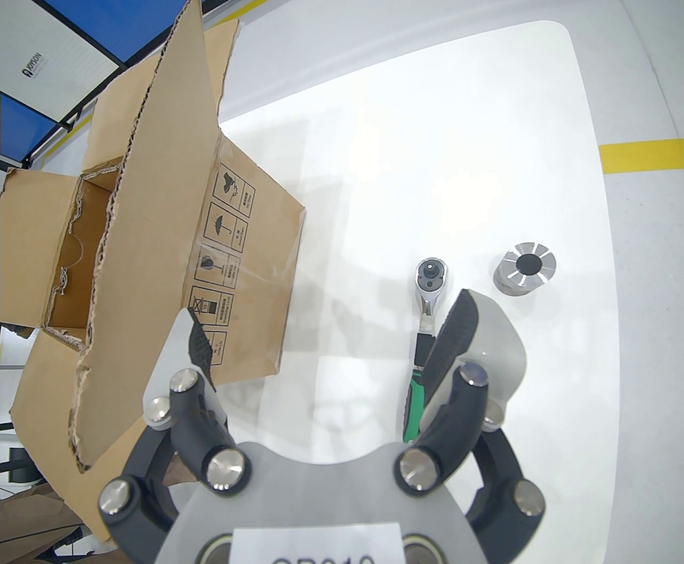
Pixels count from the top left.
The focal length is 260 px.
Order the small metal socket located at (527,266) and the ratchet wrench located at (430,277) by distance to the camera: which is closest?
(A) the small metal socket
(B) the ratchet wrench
(A) the small metal socket
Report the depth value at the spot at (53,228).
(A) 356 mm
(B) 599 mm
(A) 356 mm
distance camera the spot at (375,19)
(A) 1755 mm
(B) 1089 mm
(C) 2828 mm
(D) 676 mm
(B) 1089 mm
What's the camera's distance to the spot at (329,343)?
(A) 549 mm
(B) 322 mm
(B) 322 mm
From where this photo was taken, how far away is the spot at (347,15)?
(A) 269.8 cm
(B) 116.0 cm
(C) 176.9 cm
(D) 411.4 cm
(B) 116.0 cm
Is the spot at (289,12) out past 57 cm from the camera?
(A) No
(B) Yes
(B) Yes
